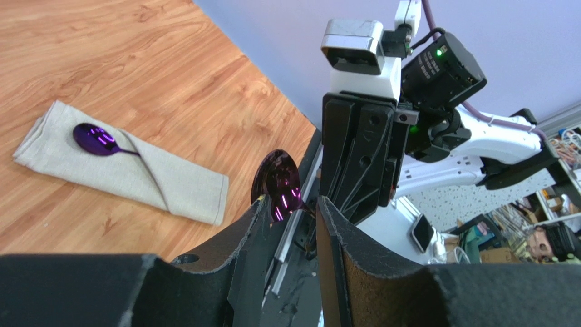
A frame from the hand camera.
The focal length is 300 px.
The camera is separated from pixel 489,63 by 67.0 centimeters.
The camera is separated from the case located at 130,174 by 38.8 centimeters.
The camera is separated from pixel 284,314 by 47.1 centimeters.
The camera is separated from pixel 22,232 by 30.5 centimeters.
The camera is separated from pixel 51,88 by 38.6 centimeters.
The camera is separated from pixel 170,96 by 51.2 centimeters.
